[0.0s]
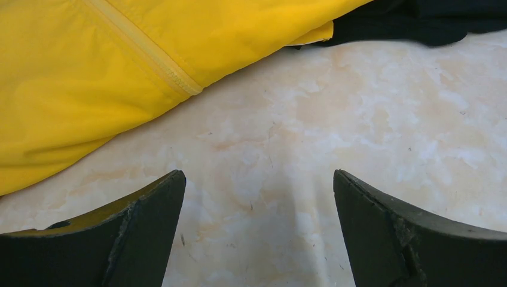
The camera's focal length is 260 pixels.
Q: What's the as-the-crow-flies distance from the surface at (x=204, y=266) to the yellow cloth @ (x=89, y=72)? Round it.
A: 7 inches
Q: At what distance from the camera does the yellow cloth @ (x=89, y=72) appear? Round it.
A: 8 inches
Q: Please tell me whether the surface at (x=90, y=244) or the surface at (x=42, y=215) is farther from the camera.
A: the surface at (x=42, y=215)
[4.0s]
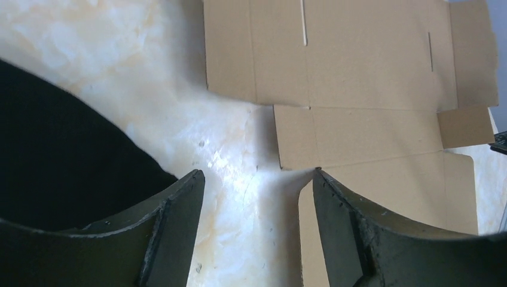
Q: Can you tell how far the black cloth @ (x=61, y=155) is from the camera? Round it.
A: 5 inches
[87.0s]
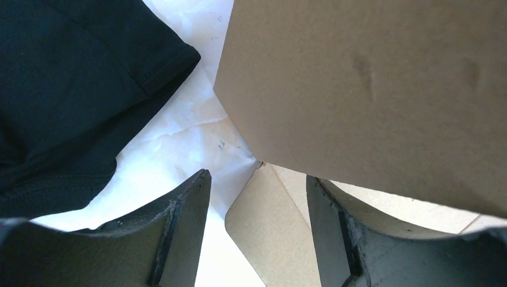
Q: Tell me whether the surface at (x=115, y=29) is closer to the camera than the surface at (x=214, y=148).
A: yep
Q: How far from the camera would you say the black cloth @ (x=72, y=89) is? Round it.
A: 6 inches
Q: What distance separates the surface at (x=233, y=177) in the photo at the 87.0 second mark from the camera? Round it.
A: 8 inches
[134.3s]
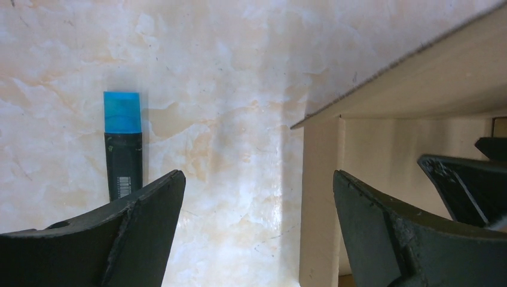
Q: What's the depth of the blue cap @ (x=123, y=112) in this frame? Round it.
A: 8 inches
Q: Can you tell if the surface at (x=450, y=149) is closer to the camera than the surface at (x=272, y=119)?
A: nope
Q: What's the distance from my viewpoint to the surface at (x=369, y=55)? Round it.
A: 10 inches
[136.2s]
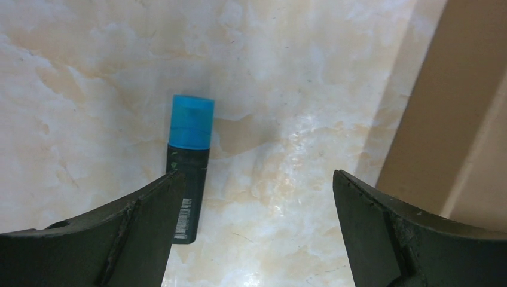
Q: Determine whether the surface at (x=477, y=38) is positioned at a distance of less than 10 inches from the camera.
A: yep
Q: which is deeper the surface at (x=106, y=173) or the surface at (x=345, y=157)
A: the surface at (x=345, y=157)
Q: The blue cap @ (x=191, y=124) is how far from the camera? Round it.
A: 6 inches
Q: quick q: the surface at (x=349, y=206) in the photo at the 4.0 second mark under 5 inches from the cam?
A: yep
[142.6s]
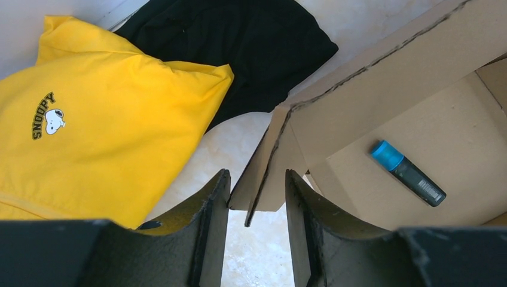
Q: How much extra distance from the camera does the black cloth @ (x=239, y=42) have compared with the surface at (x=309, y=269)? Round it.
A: 10 inches
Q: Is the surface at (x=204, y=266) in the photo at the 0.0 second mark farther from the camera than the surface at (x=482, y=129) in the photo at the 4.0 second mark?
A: nope
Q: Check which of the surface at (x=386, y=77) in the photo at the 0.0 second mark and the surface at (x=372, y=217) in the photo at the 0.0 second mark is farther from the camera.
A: the surface at (x=386, y=77) in the photo at the 0.0 second mark
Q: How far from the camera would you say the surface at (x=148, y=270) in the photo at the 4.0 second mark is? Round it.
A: 3 inches
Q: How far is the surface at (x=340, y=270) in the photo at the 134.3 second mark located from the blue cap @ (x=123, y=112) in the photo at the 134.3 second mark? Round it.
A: 11 inches
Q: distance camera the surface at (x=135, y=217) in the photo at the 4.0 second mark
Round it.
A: 3 inches
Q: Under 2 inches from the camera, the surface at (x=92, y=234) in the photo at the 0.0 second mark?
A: nope
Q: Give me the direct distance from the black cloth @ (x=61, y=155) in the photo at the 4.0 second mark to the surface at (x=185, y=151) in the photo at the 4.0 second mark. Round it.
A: 3 inches
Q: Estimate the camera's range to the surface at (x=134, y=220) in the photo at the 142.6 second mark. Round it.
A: 13 inches
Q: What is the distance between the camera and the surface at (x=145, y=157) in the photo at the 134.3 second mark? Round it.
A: 9 inches
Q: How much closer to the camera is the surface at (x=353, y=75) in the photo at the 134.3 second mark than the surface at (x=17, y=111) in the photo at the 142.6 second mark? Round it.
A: 3 inches
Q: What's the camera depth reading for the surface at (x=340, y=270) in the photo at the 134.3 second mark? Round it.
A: 11 inches
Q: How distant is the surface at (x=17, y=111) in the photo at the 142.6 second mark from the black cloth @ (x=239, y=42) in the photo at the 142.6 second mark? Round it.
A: 12 inches
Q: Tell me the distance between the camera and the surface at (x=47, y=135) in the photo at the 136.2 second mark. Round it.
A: 6 inches
